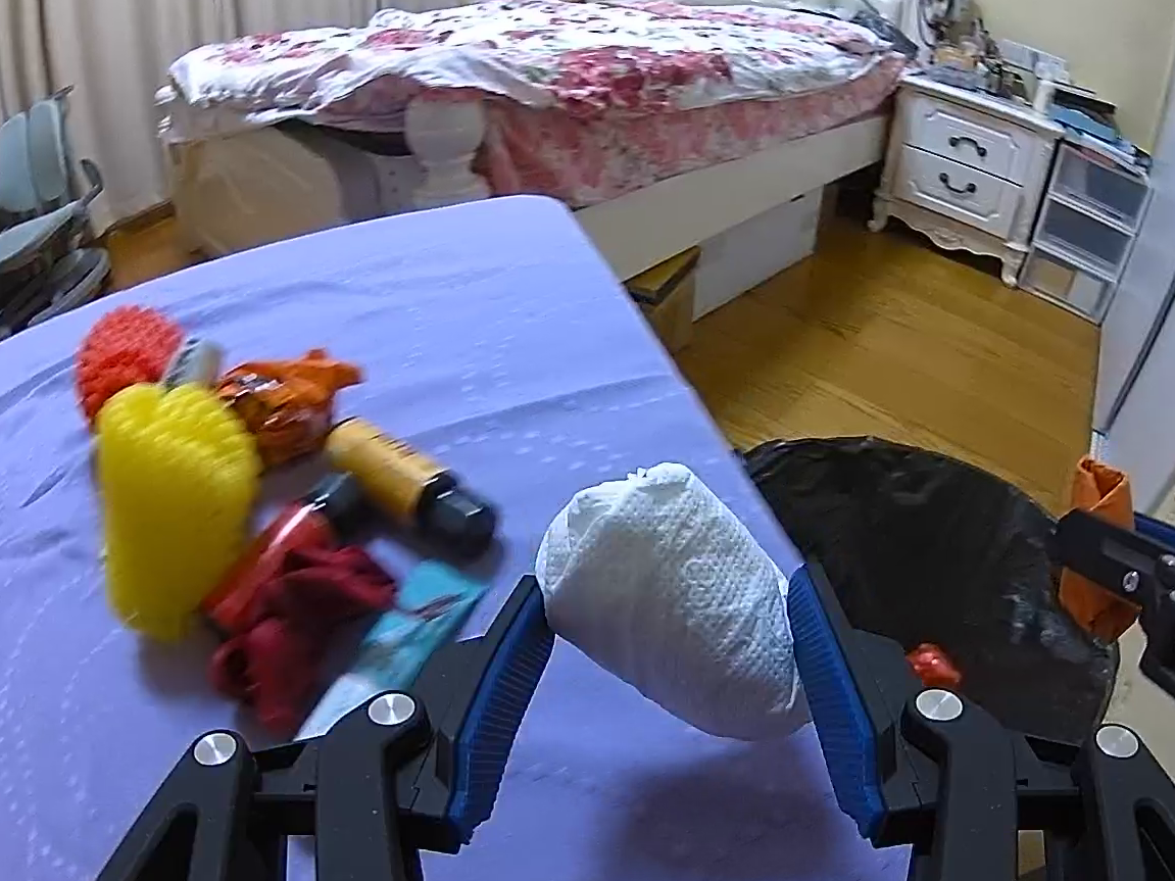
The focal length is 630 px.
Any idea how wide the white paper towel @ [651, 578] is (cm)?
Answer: 4cm
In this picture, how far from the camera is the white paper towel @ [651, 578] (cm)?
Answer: 10cm.
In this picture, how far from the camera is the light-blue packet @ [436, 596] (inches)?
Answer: About 7in from the camera.
